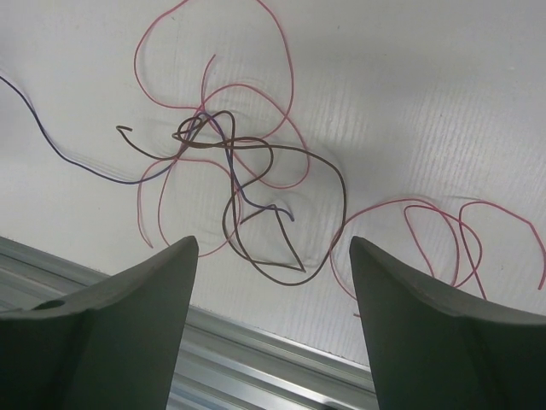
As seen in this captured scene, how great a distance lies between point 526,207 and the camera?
0.217 metres

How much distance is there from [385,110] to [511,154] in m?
0.083

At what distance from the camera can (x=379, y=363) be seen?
11.1cm

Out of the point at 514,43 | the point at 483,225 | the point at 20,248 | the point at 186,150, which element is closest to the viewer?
the point at 514,43

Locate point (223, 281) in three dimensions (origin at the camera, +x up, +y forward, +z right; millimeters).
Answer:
(-68, 287, -47)

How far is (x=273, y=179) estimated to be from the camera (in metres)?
0.255

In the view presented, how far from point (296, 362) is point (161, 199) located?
181mm

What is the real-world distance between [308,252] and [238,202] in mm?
67

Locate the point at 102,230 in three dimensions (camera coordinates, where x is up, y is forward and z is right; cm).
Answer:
(-2.6, 30.6, -16.2)

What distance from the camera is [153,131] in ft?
0.891

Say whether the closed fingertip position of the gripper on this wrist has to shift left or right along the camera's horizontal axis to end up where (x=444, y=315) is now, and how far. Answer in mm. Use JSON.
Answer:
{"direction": "right", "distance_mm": 36}

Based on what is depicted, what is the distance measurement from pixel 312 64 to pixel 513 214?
16.6 centimetres

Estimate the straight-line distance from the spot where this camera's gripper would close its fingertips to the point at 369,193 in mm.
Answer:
114

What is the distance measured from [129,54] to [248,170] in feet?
0.430

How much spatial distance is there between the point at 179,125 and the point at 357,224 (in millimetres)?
156

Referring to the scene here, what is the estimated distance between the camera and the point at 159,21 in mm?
251

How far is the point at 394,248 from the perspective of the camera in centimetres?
24.4

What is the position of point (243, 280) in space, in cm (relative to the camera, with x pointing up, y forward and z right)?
(-6.6, 28.2, -3.0)

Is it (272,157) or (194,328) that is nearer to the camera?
(272,157)

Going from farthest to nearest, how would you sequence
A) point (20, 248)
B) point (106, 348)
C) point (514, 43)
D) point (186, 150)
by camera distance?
point (20, 248) > point (186, 150) > point (514, 43) > point (106, 348)

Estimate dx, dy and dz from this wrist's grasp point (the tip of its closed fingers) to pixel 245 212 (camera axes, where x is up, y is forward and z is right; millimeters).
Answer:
(10, 118, -25)

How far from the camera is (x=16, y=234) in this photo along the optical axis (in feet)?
1.098

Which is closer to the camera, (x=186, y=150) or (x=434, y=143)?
(x=434, y=143)

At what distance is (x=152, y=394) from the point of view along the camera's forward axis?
0.322 feet

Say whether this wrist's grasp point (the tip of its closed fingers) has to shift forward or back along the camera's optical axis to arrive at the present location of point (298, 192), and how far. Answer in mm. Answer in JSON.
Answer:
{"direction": "forward", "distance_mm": 103}

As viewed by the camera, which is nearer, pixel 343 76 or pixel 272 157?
pixel 343 76

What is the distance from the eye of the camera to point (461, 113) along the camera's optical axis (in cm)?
21.5
